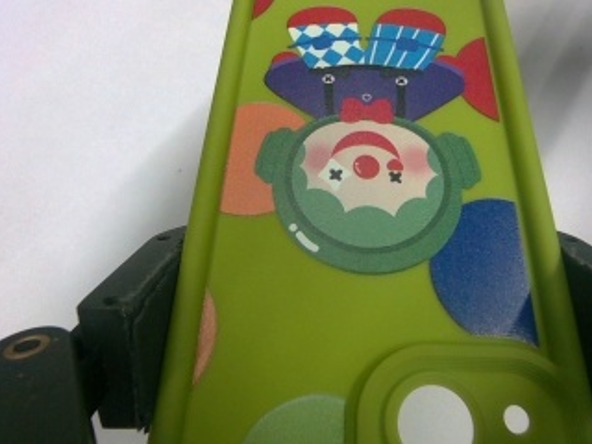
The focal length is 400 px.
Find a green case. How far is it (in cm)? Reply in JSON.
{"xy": [374, 319], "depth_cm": 7.1}
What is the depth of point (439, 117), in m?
0.086
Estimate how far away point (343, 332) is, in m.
0.070
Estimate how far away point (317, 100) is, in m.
0.088
